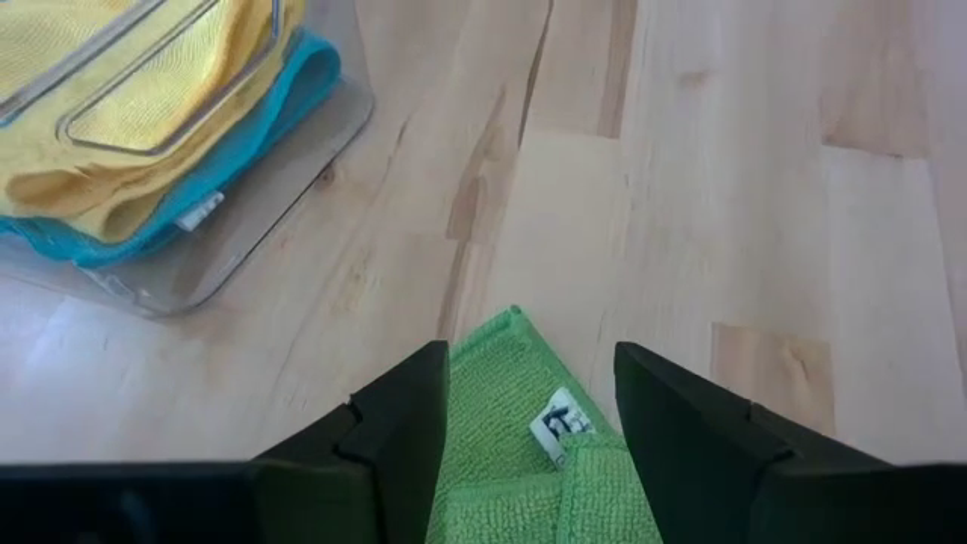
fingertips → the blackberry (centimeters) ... no blackberry visible
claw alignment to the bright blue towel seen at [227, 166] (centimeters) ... 12 left and 3 up
